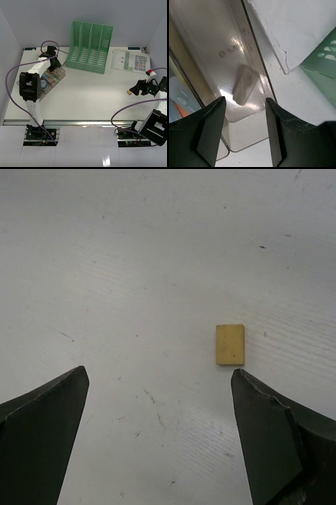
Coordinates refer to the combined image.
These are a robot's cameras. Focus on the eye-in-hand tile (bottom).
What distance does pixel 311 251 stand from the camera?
0.779ft

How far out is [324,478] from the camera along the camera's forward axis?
60mm

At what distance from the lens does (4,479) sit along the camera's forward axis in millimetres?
77

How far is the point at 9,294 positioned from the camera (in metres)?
0.348

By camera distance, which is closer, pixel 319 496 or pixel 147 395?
pixel 319 496

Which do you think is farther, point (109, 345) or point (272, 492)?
point (109, 345)

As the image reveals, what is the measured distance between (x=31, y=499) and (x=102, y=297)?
230 mm

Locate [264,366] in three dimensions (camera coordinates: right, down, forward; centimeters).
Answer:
(7.8, 2.3, 24.0)

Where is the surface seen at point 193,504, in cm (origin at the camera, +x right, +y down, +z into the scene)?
(2.1, 14.0, 24.6)

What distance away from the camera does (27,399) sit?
0.334 ft

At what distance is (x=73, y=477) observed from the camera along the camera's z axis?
290mm

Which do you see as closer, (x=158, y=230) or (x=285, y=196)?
(x=285, y=196)

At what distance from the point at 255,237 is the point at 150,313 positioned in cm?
11.2

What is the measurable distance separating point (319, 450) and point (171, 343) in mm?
210

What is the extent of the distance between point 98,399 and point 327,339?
8.13 inches

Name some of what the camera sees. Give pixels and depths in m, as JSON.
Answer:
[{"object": "small yellow block", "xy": [230, 343], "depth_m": 0.241}]

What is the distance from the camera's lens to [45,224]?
1.118ft

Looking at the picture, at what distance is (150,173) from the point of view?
299 mm
